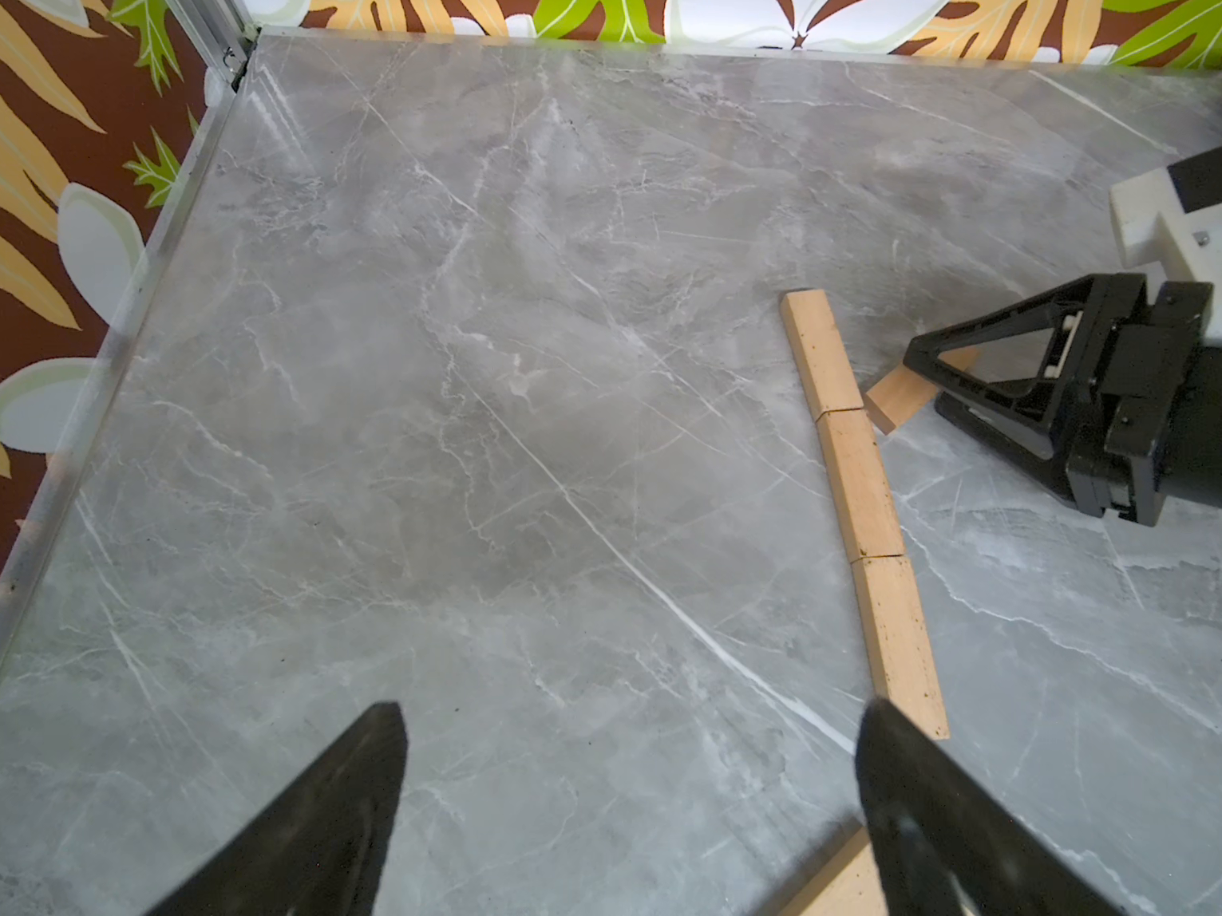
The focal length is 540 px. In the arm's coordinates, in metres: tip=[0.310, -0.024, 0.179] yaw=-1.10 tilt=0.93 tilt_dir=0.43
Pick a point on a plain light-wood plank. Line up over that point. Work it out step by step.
Plain light-wood plank: at (831, 385)
Spot straight below the gripper: (608, 721)
Gap right in the picture ≈ 0.122 m
Gap up in the picture ≈ 0.158 m
Picture right, in the arm's axes = (cos(yaw), sin(yaw)) = (cos(-1.10), sin(-1.10)) = (0.454, -0.891)
Picture up, in the arm's axes = (-sin(yaw), cos(yaw)) = (0.891, 0.454)
Move = gap right × picture right + gap up × picture up = 0.122 × (0.454, -0.891) + 0.158 × (0.891, 0.454) = (0.196, -0.037) m
Goal = tip + move = (0.310, -0.024) + (0.196, -0.037) = (0.506, -0.061) m
Distance to move = √(0.196² + (-0.037)²) = 0.199 m
Lined up already (within 0.02 m)? 0.199 ≥ 0.02, so no
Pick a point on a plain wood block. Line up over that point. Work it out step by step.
Plain wood block: at (857, 479)
Spot straight below the gripper: (608, 721)
Gap right in the picture ≈ 0.128 m
Gap up in the picture ≈ 0.106 m
Picture right, in the arm's axes = (cos(yaw), sin(yaw)) = (cos(-1.10), sin(-1.10)) = (0.454, -0.891)
Picture up, in the arm's axes = (-sin(yaw), cos(yaw)) = (0.891, 0.454)
Move = gap right × picture right + gap up × picture up = 0.128 × (0.454, -0.891) + 0.106 × (0.891, 0.454) = (0.153, -0.066) m
Goal = tip + move = (0.310, -0.024) + (0.153, -0.066) = (0.463, -0.090) m
Distance to move = √(0.153² + (-0.066)²) = 0.167 m
Lined up already (within 0.02 m)? 0.167 ≥ 0.02, so no
